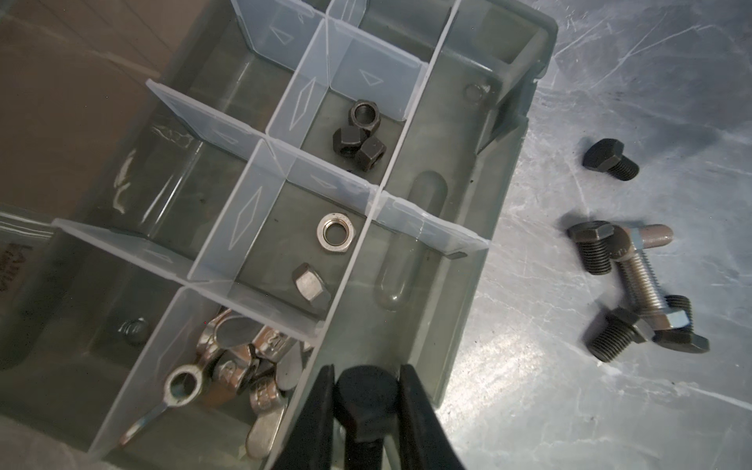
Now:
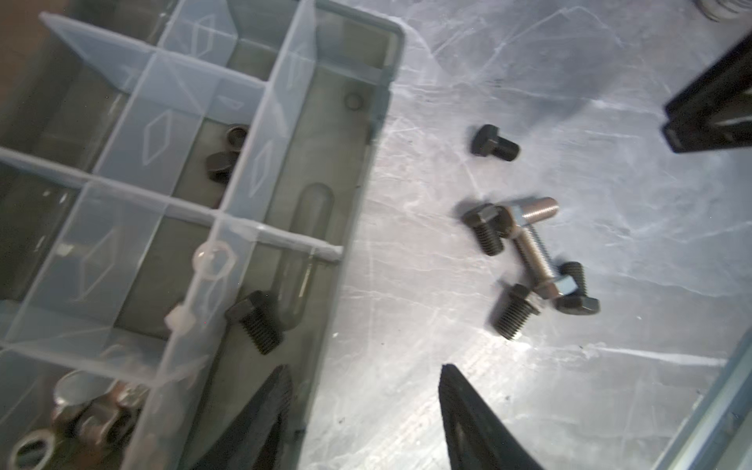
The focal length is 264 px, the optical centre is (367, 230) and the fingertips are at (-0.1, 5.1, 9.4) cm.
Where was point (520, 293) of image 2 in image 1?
[626, 318]
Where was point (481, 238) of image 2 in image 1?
[587, 255]
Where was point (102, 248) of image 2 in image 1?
[251, 203]
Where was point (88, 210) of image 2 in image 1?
[254, 166]
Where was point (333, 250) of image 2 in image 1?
[481, 243]
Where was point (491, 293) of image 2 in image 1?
[587, 312]
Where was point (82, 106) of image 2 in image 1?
[217, 63]
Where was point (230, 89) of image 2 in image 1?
[375, 64]
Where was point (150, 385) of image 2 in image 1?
[303, 339]
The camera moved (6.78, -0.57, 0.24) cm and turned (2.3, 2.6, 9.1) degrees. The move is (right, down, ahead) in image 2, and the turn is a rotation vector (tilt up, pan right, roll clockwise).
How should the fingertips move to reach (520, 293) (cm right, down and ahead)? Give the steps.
Match in image 1: (626, 318)
Lens distortion: small
Corrected for the turn = (626, 318) rotated by (-2.3, -2.6, -9.1) degrees = (617, 286)
Shift in x = 617 - 520 = 97 px
Pixels from centre = 617 - 367 = 250 px
Depth = (focal length · move right - pixels from centre · move ahead) / shift = (264 · 6.78 - 250 · 0.24) / 97 = (1789.92 - 60) / 97 = 1729.92 / 97 = 17.8 cm
Right of the camera ≈ 10.4 cm
Down from the camera ≈ 4.0 cm
From the fingertips = (right, down, depth) - fingertips = (10.4, 4.0, 17.8) - (-0.1, 5.1, 9.4) = (10.5, -1.1, 8.4) cm
Between the fingers? no
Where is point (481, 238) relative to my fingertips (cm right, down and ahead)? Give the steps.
Match in image 1: (587, 255)
Lens distortion: small
Corrected for the turn = (587, 255) rotated by (-2.3, -2.6, -9.1) degrees = (570, 232)
Shift in x = 570 - 481 = 89 px
Pixels from centre = 570 - 367 = 203 px
Depth = (focal length · move right - pixels from centre · move ahead) / shift = (264 · 6.78 - 203 · 0.24) / 89 = (1789.92 - 48.72) / 89 = 1741.2 / 89 = 19.6 cm
Right of the camera = (x - centre x) · depth / focal length = (481 - 367) · 19.6 / 264 = 8.5 cm
Down from the camera = (y - centre y) · depth / focal length = (238 - 230) · 19.6 / 264 = 0.6 cm
From the fingertips = (right, down, depth) - fingertips = (8.5, 0.6, 19.6) - (-0.1, 5.1, 9.4) = (8.6, -4.5, 10.2) cm
Between the fingers? no
